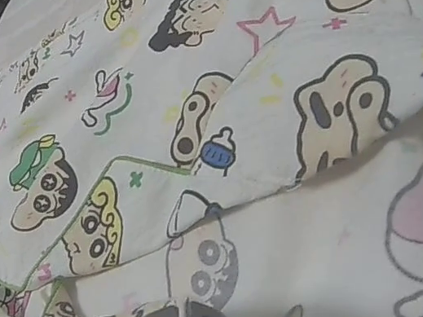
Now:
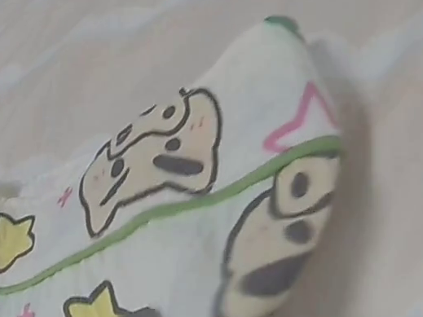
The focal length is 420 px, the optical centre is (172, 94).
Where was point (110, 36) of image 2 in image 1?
out of view
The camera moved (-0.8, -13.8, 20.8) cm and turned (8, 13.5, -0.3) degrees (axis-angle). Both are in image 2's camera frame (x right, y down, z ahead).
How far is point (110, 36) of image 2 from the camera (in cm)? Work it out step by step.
Same point in image 1: out of view, so can't triangulate
Depth by eye ≈ 19.4 cm
